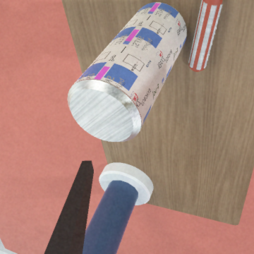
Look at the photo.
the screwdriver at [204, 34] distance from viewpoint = 9.7 inches.
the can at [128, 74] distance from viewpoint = 7.3 inches.
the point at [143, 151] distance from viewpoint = 16.5 inches.
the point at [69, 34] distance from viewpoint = 12.9 inches.
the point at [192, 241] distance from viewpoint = 21.8 inches.
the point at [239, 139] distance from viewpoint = 13.1 inches.
